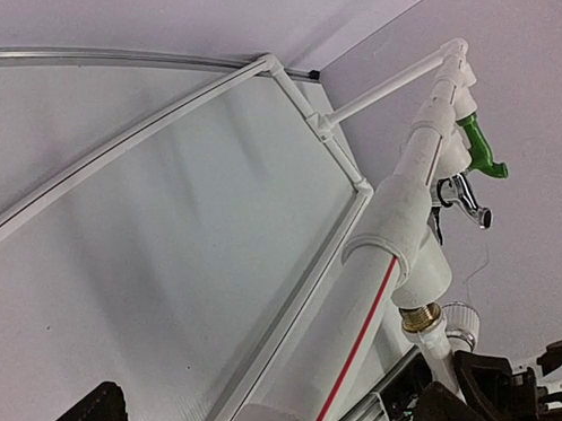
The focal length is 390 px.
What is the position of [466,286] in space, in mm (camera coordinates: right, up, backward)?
(442, -180, -835)

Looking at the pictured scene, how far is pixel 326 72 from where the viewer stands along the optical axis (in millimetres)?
1002

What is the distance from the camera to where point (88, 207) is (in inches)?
18.28

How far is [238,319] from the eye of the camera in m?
0.564

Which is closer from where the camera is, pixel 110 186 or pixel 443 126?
pixel 443 126

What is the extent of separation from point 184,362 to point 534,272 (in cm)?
72.9

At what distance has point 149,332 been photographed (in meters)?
0.465

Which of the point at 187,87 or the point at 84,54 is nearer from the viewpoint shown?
the point at 84,54

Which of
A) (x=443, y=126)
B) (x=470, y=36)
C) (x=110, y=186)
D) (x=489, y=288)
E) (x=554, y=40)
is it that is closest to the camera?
(x=443, y=126)

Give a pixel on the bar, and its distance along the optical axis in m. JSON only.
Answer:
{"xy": [375, 271], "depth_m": 0.161}

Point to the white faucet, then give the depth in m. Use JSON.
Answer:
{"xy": [434, 342], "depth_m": 0.211}

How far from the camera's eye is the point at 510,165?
72.5 cm

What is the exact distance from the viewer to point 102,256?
45.5 cm

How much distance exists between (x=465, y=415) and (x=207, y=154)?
1.981 ft

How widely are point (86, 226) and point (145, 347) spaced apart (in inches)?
6.82

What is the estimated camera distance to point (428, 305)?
0.666 ft

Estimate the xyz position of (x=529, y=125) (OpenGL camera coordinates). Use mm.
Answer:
(521, 177, -680)

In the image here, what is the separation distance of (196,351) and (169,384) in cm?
6.3

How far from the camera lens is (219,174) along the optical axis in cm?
63.9
